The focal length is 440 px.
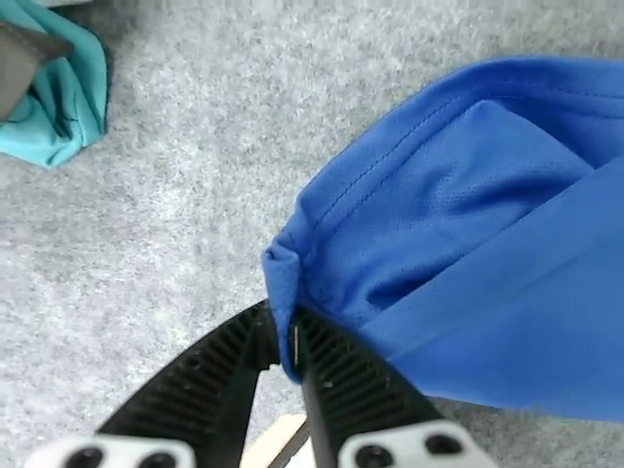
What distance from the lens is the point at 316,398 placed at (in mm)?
94

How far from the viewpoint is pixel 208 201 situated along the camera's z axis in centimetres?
18.3

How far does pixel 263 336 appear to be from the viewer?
118 mm

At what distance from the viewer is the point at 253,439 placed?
21.8 cm

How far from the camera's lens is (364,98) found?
0.555 feet

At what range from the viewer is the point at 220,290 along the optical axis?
195 millimetres

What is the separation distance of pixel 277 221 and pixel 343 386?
0.328ft

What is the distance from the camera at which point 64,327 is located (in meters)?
0.204

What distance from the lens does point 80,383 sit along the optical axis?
0.213 meters

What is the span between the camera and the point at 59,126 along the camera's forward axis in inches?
6.55

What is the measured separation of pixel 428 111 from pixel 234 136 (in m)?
0.074

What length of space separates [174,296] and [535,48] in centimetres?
17.5

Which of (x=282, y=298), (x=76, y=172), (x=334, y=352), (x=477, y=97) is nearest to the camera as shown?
(x=334, y=352)

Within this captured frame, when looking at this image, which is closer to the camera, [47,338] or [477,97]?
[477,97]

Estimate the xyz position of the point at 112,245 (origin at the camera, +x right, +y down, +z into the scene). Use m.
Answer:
(-0.081, 0.006, 0.191)

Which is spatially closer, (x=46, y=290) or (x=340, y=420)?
(x=340, y=420)

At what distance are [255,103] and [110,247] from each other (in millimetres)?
88

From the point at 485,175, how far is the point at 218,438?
125 millimetres

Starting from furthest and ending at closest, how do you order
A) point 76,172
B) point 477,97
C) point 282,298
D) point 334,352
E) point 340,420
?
point 76,172 → point 477,97 → point 282,298 → point 334,352 → point 340,420

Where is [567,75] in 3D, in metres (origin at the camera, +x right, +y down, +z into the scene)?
(0.087, -0.051, 0.145)

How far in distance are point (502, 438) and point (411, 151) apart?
150mm

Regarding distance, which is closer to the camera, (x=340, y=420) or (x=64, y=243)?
(x=340, y=420)

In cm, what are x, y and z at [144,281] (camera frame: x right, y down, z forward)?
(-6.9, 2.2, 19.6)
